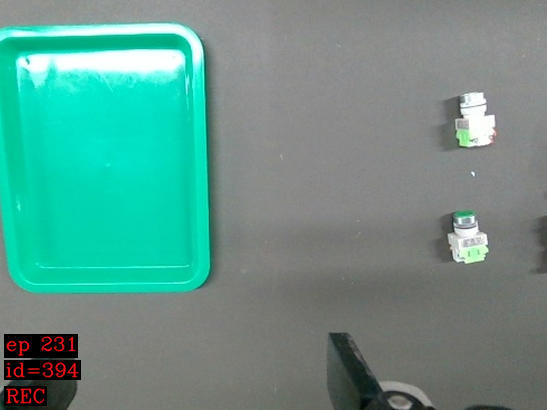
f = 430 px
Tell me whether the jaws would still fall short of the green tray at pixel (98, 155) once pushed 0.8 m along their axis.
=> no
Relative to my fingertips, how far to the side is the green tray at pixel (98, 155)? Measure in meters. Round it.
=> 0.16 m to the left
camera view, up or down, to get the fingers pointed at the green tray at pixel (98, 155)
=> up
